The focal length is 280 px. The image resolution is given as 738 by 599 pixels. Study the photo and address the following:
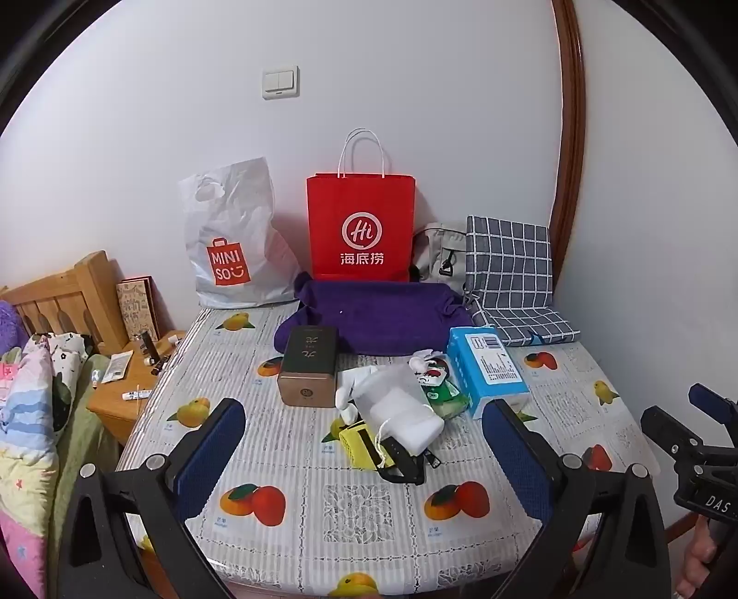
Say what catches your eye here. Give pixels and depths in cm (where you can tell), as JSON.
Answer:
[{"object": "brown box", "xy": [308, 369], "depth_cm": 38.1}, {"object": "red paper bag", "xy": [362, 226], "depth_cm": 58.4}, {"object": "purple cloth", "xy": [374, 318], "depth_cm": 58.9}, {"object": "white mesh pouch", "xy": [397, 410]}]

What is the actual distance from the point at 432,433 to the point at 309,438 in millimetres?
164

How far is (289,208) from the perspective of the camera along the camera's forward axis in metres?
0.66

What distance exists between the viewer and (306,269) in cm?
71.1

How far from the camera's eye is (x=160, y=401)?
0.37 m

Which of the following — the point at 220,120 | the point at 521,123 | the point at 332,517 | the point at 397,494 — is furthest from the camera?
the point at 521,123

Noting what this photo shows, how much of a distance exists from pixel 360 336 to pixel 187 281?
1.994ft

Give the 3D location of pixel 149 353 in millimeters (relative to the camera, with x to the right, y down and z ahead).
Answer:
(-636, 99, 661)

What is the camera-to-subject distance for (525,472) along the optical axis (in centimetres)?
7.2

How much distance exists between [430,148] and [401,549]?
78.2 centimetres

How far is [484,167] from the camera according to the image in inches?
24.67

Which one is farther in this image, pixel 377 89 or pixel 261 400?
pixel 377 89

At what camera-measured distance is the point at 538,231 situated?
1.954ft

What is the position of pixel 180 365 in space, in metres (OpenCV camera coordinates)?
(-0.345, 0.084, 0.448)

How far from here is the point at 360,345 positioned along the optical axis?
0.49 metres

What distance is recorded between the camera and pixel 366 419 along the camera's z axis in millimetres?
329

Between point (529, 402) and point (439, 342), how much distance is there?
7.66 inches

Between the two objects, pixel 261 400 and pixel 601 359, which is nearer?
pixel 261 400
